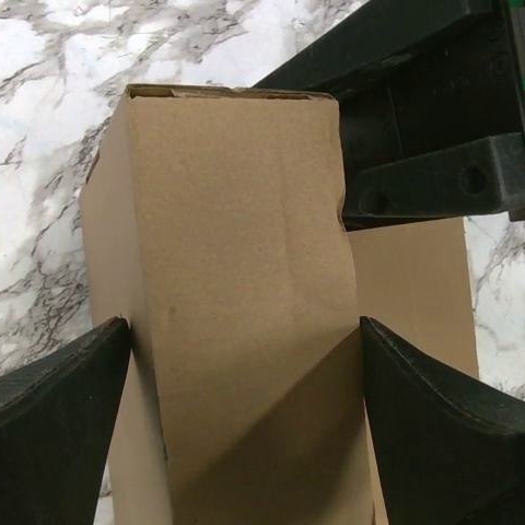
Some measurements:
**Question:** Is my end effector aligned on the cardboard at pixel <220, 261> inside 0.019 m?
**Answer:** no

**Question:** Say the depth of the cardboard at pixel <220, 261>. [m] Just the number.
**Answer:** 0.126

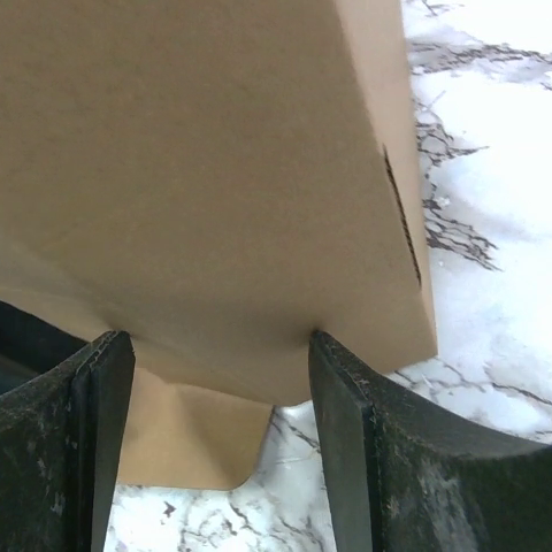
**Question:** Say the depth of the cardboard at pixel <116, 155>. [m] Just the number.
**Answer:** 0.086

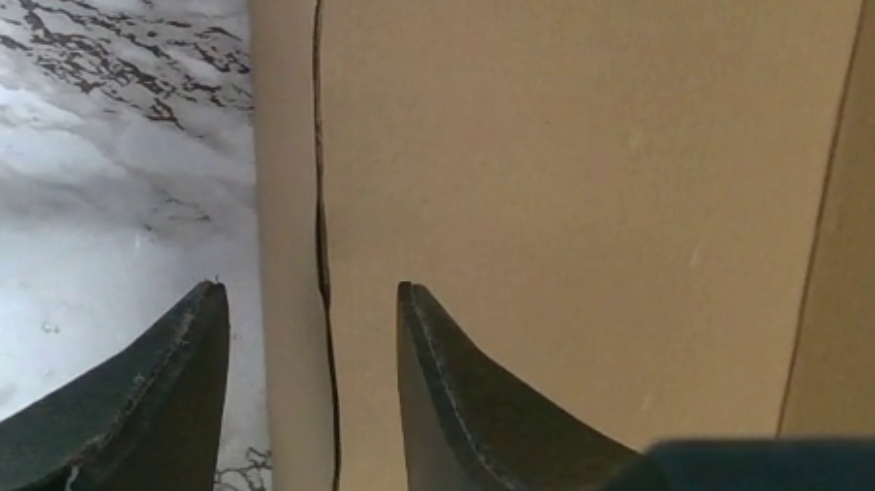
**Question:** Say the depth of the cardboard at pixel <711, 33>. [m] Just the number.
**Answer:** 0.214

